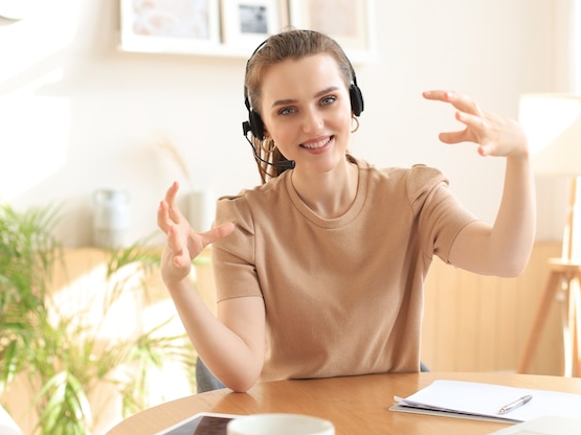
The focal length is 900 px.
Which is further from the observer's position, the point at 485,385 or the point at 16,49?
the point at 16,49

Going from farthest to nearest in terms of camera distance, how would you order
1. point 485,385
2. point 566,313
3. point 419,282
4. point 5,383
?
point 566,313, point 5,383, point 419,282, point 485,385

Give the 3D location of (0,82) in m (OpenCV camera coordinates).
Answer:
(-1.09, -0.51, 3.38)

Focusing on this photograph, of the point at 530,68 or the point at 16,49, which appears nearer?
the point at 16,49

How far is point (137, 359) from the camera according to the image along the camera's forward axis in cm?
339

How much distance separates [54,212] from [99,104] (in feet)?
1.57

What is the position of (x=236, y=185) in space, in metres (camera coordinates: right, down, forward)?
(-0.23, -0.13, 3.77)

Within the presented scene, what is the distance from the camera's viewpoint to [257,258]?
6.11 feet

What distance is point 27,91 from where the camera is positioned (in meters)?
3.42

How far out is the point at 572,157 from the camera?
3.43 meters

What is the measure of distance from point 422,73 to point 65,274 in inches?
72.2

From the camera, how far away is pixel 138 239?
11.6 feet

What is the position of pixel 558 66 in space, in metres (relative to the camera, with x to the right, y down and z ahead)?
(1.26, -0.71, 4.26)

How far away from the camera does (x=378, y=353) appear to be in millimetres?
1894

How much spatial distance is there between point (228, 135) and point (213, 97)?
0.55ft

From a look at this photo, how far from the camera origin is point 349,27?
389 centimetres

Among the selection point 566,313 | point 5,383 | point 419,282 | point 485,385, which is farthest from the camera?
point 566,313

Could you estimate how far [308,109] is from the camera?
5.95ft

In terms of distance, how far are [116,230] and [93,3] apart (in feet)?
2.91

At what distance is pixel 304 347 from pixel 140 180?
74.5 inches

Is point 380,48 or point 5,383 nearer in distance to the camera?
point 5,383

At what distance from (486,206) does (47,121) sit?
2.01m

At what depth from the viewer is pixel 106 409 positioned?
11.3 feet
